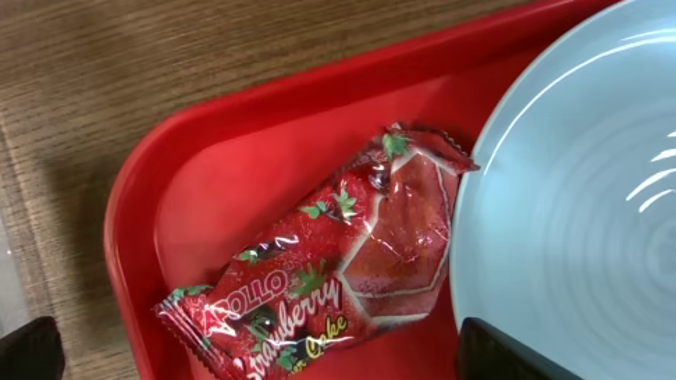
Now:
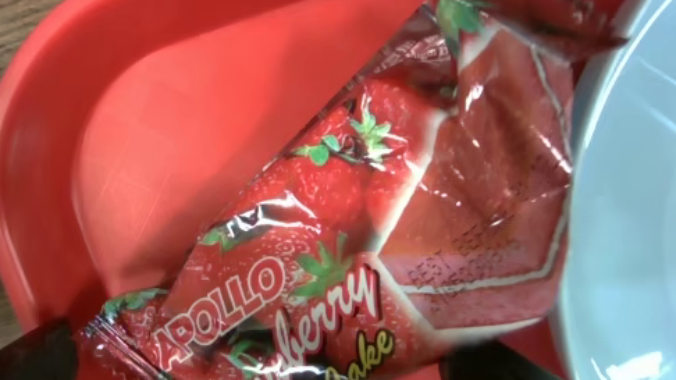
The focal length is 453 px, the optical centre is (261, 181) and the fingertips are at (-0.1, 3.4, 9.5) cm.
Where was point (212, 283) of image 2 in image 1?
[242, 282]
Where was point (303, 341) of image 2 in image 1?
[295, 320]
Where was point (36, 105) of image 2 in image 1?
[138, 178]
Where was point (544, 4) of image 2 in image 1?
[438, 145]
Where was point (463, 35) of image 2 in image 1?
[394, 155]
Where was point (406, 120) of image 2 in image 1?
[364, 197]
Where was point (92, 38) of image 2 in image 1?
[175, 139]
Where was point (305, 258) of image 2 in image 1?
[300, 272]
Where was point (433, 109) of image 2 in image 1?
[378, 193]
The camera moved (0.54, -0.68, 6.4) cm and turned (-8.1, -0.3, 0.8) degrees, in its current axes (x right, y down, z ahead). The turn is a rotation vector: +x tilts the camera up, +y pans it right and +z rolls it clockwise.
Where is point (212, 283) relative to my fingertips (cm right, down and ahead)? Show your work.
In image 1: (242, 282)
Lens distortion: small
Corrected for the turn = (242, 282) rotated by (8.1, 0.3, -0.8) degrees = (246, 217)
Parallax in y = 217 - 283 = -66 px
Pixels from centre = 217 - 181 = 36 px
Depth = (focal length * move down - pixels from centre * move ahead) / parallax = (453 * (-0.68) - 36 * 6.4) / (-66) = (-308.04 - 230.4) / (-66) = -538.44 / (-66) = 8.2 cm
Right of the camera = (x - centre x) * depth / focal length = (212 - 261) * 8.2 / 453 = -0.9 cm
Down from the camera = (y - centre y) * depth / focal length = (283 - 181) * 8.2 / 453 = 1.8 cm
Offset = (right, down, depth) - fingertips = (-0.9, 1.8, 8.2) - (-0.1, 3.4, 9.5) = (-0.8, -1.6, -1.3) cm
Between the fingers? no
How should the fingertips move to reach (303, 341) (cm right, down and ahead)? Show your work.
In image 1: (295, 320)
Lens distortion: small
Corrected for the turn = (295, 320) rotated by (8.1, 0.3, -0.8) degrees = (298, 252)
Parallax in y = 252 - 341 = -89 px
Pixels from centre = 252 - 181 = 71 px
Depth = (focal length * move down - pixels from centre * move ahead) / parallax = (453 * (-0.68) - 71 * 6.4) / (-89) = (-308.04 - 454.4) / (-89) = -762.44 / (-89) = 8.6 cm
Right of the camera = (x - centre x) * depth / focal length = (303 - 261) * 8.6 / 453 = 0.8 cm
Down from the camera = (y - centre y) * depth / focal length = (341 - 181) * 8.6 / 453 = 3.0 cm
Offset = (right, down, depth) - fingertips = (0.8, 3.0, 8.6) - (-0.1, 3.4, 9.5) = (0.9, -0.4, -0.9) cm
Between the fingers? yes
